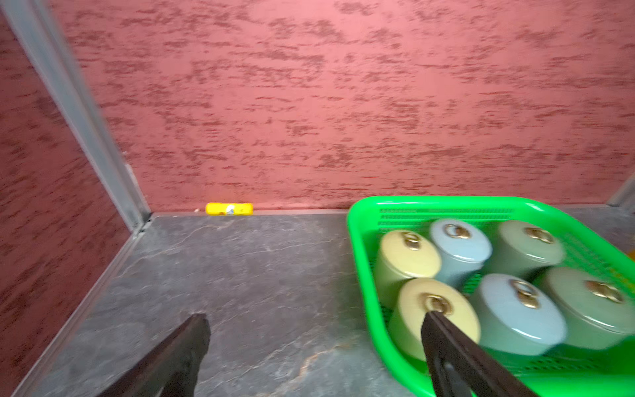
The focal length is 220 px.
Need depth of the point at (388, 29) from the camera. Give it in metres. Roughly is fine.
0.35 metres.
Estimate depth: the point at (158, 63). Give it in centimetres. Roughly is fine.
35 centimetres.
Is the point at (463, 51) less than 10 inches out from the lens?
No.
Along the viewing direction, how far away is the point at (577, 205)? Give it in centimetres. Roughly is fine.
60 centimetres.
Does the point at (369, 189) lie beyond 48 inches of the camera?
No.
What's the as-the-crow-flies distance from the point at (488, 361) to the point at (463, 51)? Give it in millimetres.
452 millimetres.
